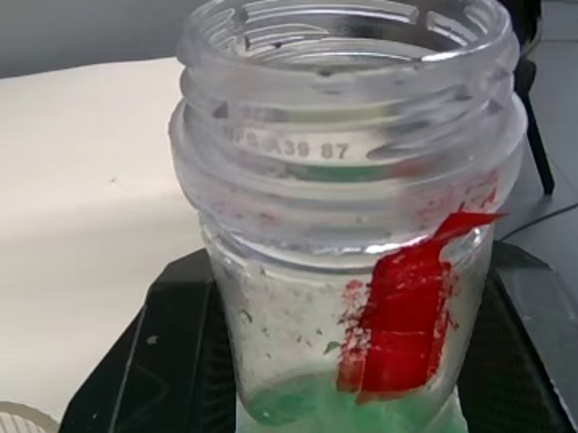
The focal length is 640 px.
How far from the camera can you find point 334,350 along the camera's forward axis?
2.76 inches

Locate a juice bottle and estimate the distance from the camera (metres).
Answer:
(354,343), 0.069 metres

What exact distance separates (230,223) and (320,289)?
0.012 metres

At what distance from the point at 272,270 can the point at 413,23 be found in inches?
1.35

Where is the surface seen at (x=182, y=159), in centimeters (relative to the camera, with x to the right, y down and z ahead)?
(-1.1, -0.6, 6.5)

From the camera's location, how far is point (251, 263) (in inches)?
2.62

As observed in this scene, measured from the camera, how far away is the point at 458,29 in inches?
2.81

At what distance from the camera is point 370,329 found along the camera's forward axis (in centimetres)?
6.8

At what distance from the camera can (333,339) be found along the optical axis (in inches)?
2.73

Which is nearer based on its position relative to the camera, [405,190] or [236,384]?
[405,190]

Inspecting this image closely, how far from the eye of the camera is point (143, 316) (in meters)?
0.072

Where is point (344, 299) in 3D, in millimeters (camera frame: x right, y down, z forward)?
(6, 9, 66)

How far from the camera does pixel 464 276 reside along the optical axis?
0.068 meters

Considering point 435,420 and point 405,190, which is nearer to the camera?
point 405,190

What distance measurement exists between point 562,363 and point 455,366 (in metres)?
0.017

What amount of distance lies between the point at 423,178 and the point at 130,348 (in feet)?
0.117

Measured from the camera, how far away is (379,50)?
7.7 centimetres
